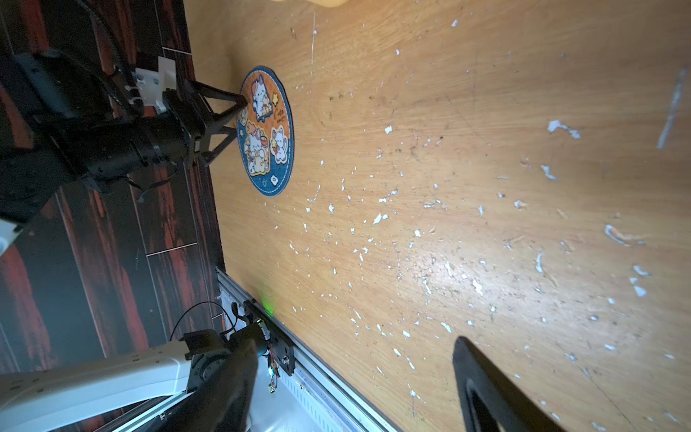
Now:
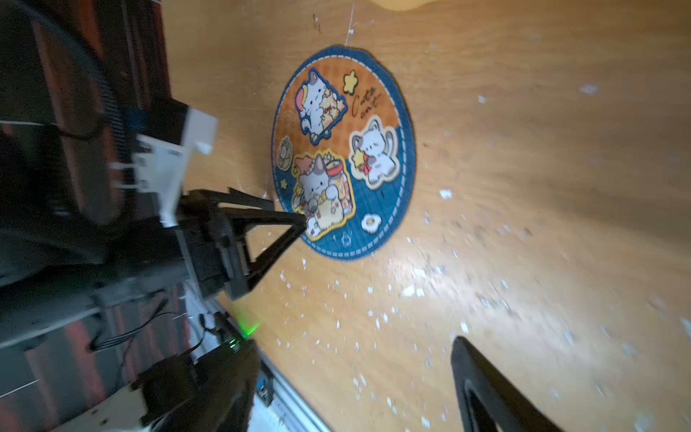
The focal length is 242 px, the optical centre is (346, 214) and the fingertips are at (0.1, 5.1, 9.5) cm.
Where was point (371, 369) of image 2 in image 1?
[362, 301]
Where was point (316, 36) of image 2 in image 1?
[294, 43]
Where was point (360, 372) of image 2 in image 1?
[355, 309]
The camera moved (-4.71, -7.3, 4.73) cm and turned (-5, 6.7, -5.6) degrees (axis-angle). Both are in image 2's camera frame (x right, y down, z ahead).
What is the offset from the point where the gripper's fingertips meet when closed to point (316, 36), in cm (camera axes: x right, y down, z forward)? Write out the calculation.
Match in image 1: (294, 43)
Lens distortion: small, but non-square pixels can throw off triangulation
Depth ~ 20.9 cm
Right of the camera ~ -2.6 cm
Down from the camera ~ -14.4 cm
Offset = (right, down, depth) - fingertips = (-2.6, -14.4, 20.9) - (0.1, 5.1, 9.5) = (-2.7, -19.5, 11.4) cm
Between the fingers? no
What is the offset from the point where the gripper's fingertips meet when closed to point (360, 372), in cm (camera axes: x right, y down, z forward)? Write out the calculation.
Match in image 1: (355, 309)
Lens distortion: small
With the camera's turn undone = (355, 309) rotated by (5, -6.7, 5.6) degrees = (319, 285)
Parallax in y = 285 - 372 = -87 px
Pixels from centre = 285 - 214 = 71 px
Depth = (focal length * move down - pixels from centre * move ahead) / parallax = (242 * (-7.3) - 71 * 4.73) / (-87) = (-1766.6 - 335.83) / (-87) = -2102.43 / (-87) = 24.2 cm
Right of the camera ~ 1.4 cm
Down from the camera ~ 14.7 cm
Offset = (right, down, depth) - fingertips = (1.4, 14.7, 24.2) - (0.1, 5.1, 9.5) = (1.3, 9.6, 14.7) cm
Between the fingers? no
